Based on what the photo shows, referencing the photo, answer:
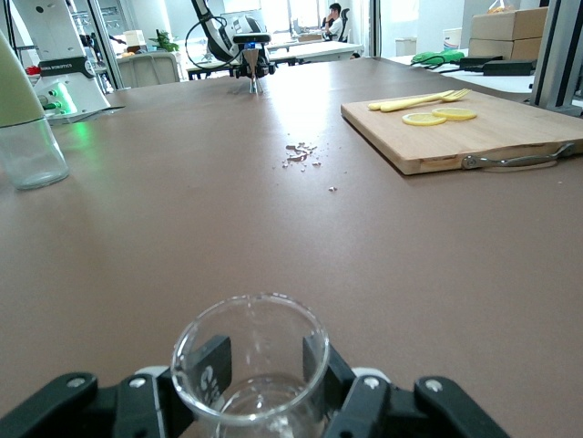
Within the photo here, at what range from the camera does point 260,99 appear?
89.9cm

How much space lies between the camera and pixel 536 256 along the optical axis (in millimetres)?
226

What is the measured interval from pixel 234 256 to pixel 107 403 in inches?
6.62

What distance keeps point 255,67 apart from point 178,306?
0.947m

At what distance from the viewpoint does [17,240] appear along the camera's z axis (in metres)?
0.333

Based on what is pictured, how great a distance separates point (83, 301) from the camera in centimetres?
23.7

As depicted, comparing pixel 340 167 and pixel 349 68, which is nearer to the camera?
pixel 340 167

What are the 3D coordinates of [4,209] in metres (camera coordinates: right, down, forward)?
(-0.340, -0.013, 0.410)

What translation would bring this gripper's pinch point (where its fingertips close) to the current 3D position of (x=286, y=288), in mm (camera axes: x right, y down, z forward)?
(6, -16, 62)

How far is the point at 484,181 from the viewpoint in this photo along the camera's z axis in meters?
0.333

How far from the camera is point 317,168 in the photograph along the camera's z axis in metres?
0.415

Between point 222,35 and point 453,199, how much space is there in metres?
0.997

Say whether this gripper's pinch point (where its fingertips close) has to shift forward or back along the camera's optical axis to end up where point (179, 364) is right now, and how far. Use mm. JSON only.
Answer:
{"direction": "back", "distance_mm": 51}

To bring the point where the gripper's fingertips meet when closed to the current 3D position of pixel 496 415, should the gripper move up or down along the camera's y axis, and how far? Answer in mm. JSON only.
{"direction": "down", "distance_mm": 19}

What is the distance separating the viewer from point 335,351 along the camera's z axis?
0.138 m

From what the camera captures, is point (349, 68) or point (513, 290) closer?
point (513, 290)

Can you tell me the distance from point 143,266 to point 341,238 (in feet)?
0.501

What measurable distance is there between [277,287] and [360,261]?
2.38 inches

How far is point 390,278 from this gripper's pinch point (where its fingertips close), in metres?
0.096

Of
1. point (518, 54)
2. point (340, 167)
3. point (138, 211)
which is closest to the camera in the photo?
point (138, 211)

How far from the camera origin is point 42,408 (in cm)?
9.2

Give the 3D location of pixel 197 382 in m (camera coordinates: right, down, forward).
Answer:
(-0.033, 0.055, 0.119)

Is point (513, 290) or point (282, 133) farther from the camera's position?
point (282, 133)

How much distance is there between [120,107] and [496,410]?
47.05 inches

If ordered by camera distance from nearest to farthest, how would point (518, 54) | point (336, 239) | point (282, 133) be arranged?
point (336, 239) < point (282, 133) < point (518, 54)

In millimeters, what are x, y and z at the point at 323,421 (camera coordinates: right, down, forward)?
(8, 50, 87)

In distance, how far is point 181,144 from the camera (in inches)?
22.92
